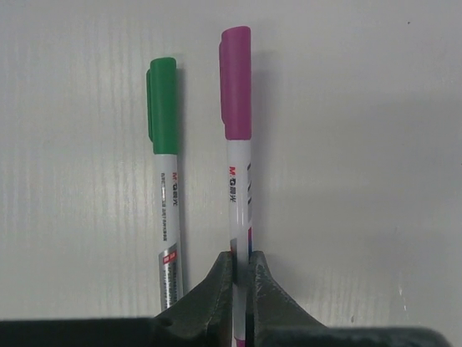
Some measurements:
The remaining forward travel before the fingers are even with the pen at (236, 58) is 3.9 cm.
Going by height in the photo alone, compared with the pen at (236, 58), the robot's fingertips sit lower.
